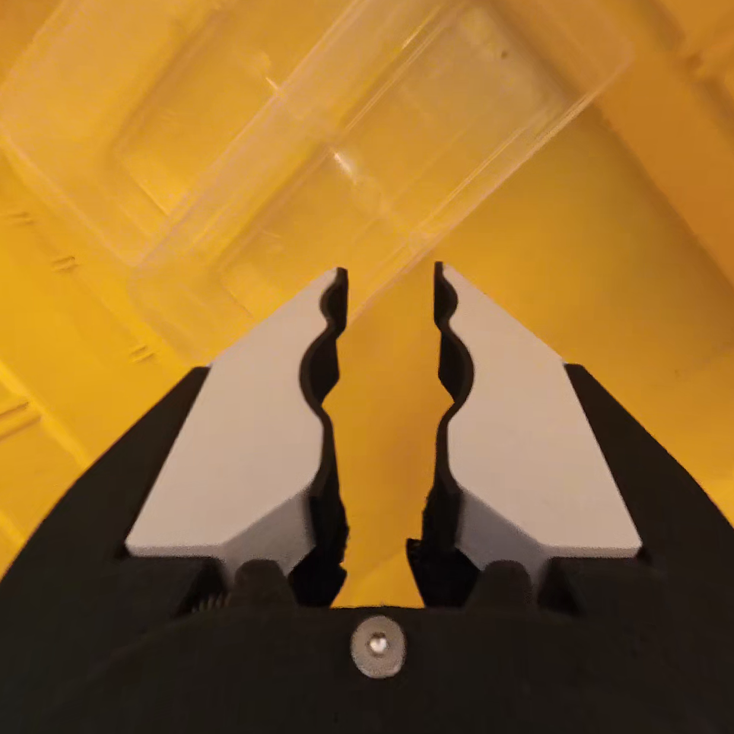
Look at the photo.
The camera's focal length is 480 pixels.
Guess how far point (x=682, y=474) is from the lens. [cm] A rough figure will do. 7 centimeters
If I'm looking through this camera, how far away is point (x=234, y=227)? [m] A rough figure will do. 0.18 meters
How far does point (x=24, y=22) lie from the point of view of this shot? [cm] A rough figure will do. 17 centimeters
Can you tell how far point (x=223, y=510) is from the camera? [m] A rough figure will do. 0.07 meters
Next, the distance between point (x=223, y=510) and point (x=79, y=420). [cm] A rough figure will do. 12 centimeters
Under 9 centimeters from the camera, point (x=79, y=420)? no
